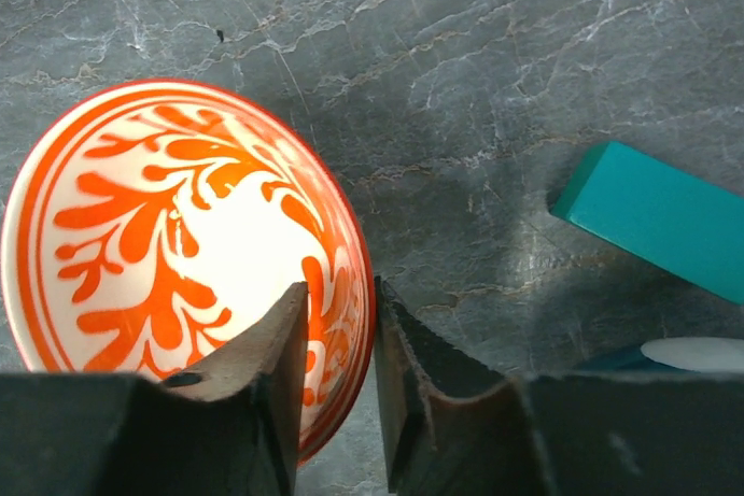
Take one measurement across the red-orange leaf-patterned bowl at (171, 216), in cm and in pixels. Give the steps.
True size ≈ 11.1 cm
Opposite edges: (12, 189), (375, 317)
Size in pixels = √((375 − 12)² + (317 − 189)²) = 385 px
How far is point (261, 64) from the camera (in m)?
0.172
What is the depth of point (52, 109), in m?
0.200
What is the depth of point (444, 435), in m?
0.054
